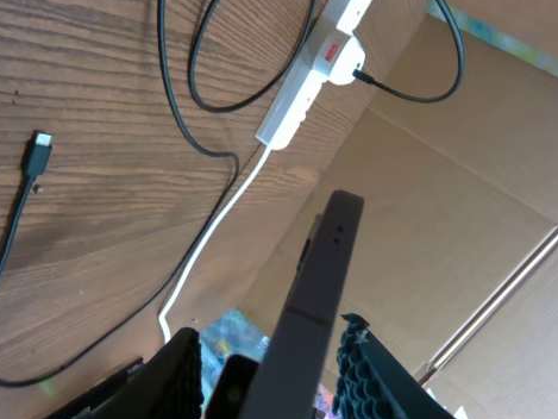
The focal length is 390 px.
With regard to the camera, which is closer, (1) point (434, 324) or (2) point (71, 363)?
(2) point (71, 363)

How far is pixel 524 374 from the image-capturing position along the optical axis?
2.596 feet

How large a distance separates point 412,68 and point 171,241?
0.640m

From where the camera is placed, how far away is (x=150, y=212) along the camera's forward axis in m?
0.381

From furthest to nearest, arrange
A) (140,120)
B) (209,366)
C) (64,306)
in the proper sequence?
(209,366) → (64,306) → (140,120)

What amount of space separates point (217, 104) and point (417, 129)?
58.4cm

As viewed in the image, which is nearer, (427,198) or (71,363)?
(71,363)

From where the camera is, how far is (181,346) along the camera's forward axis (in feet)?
0.273

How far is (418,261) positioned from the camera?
2.770 feet

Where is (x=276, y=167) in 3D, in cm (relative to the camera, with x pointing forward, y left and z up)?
(60.9, 0.5, 6.6)

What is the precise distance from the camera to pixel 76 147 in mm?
253

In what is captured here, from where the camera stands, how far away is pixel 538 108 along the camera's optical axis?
2.457ft

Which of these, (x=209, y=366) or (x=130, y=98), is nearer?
(x=130, y=98)

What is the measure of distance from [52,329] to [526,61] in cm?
88.1

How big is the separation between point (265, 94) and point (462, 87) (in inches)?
21.17

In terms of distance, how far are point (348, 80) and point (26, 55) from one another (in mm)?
334

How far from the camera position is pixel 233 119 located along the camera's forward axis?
0.407 metres

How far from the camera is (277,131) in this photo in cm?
45.9

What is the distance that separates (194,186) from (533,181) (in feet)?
2.200

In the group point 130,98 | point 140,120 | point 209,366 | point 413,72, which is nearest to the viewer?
point 130,98

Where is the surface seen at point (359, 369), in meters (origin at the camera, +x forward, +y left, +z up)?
(0.090, -0.019, -0.037)

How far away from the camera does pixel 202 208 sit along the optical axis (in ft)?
1.563

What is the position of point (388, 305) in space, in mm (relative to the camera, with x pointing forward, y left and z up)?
(875, -242, -214)
